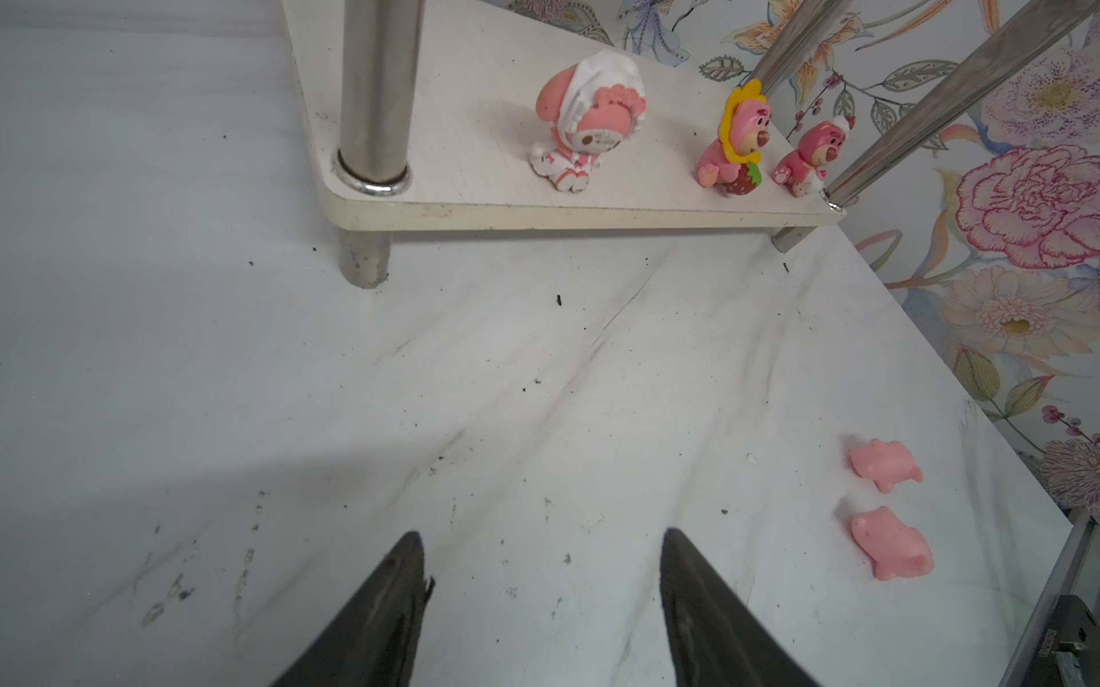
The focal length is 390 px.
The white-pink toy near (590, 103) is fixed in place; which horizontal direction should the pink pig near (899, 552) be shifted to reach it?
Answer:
left
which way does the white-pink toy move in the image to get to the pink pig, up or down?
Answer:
down
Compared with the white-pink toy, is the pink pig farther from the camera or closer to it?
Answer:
farther
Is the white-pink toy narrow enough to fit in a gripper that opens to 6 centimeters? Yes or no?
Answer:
yes
